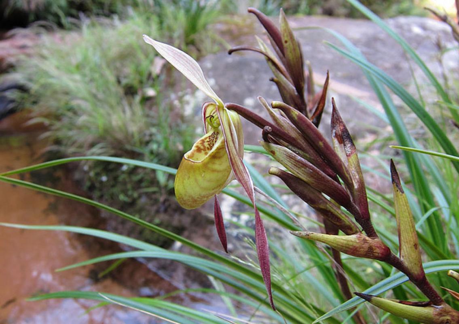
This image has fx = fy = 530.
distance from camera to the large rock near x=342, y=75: 170.8 centimetres
